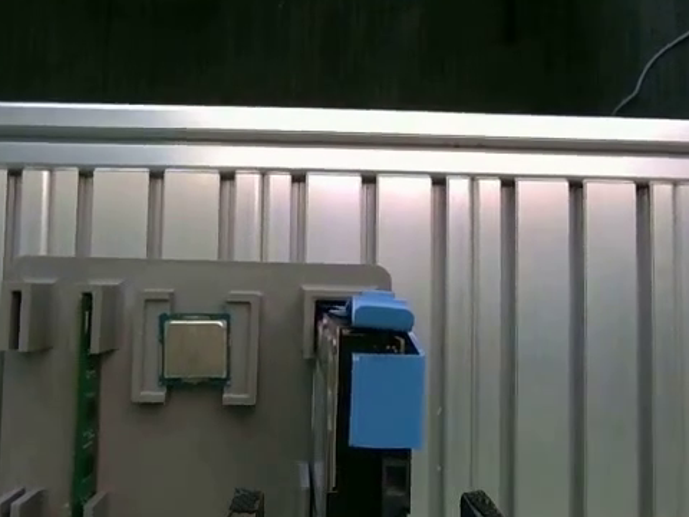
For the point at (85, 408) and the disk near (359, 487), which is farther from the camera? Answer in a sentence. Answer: The farther one is the point at (85, 408).
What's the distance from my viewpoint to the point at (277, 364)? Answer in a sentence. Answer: It's 0.303 m away.
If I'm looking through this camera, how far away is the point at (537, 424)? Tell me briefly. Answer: 0.319 m or so.
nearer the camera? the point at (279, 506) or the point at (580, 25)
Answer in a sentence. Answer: The point at (279, 506) is closest.
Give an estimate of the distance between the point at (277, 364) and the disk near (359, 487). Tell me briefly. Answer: Estimated: 0.150 m.
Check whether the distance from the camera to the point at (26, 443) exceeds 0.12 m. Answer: Yes
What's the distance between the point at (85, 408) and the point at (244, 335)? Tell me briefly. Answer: Straight line: 0.087 m.
